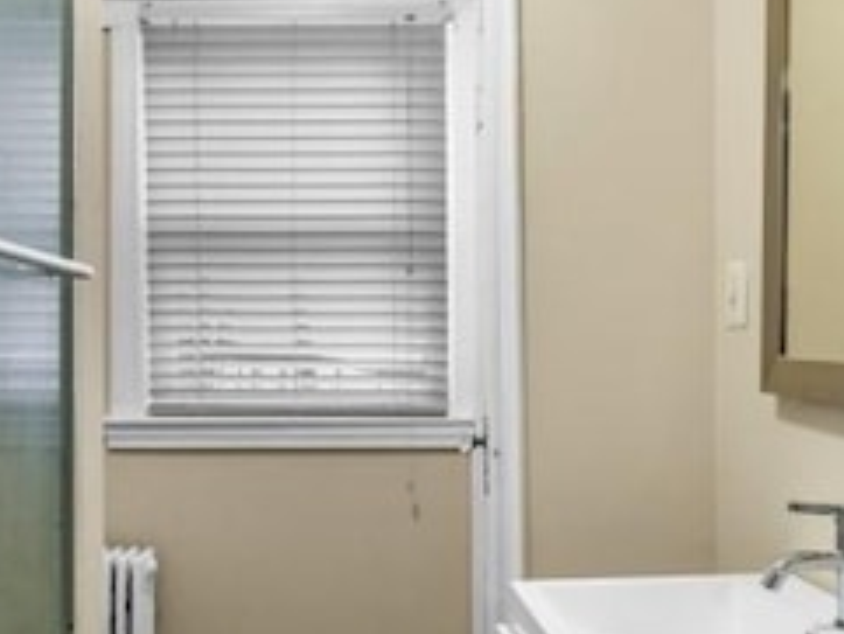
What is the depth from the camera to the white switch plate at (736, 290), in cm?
193.1
